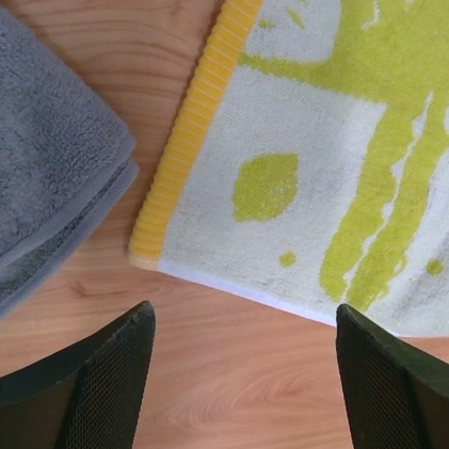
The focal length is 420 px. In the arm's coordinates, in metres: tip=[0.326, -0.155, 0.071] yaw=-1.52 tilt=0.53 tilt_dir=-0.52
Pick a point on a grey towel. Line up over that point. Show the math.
Grey towel: pixel (16, 164)
Going straight down, the gripper lands at: (205, 250)
Error right in the image ≈ -0.071 m
Error up in the image ≈ 0.051 m
Image right, in the arm's axes = (cos(yaw), sin(yaw)) = (cos(-1.52), sin(-1.52)) = (0.051, -0.999)
Image up, in the arm's axes = (-sin(yaw), cos(yaw)) = (0.999, 0.051)
Move = error right × image right + error up × image up = -0.071 × (0.051, -0.999) + 0.051 × (0.999, 0.051) = (0.047, 0.074) m
Goal = tip + move = (0.326, -0.155) + (0.047, 0.074) = (0.373, -0.081) m
Length of the move = √(0.047² + 0.074²) = 0.088 m
Lined up before moving (within 0.02 m)? 0.088 ≥ 0.02, so no
